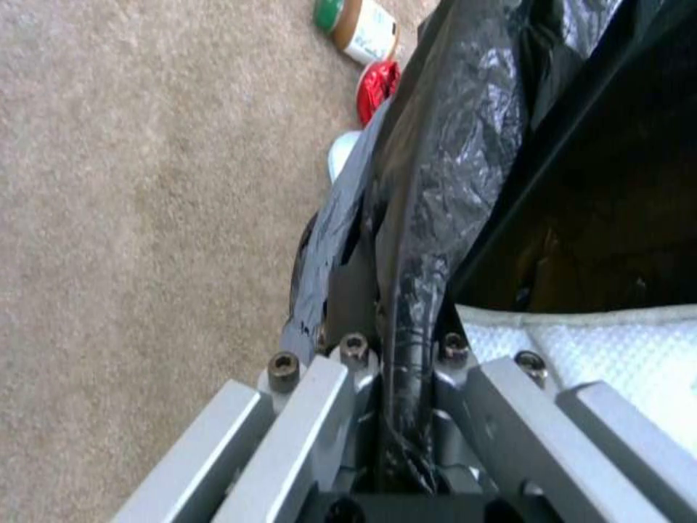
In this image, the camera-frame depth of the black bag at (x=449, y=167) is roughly 10.2cm.
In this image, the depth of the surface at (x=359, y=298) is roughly 11.4cm.
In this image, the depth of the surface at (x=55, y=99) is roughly 27.4cm.
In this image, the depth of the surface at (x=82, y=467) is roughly 25.0cm.
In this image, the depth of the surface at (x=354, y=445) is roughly 9.4cm.
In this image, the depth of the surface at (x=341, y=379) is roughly 8.4cm.
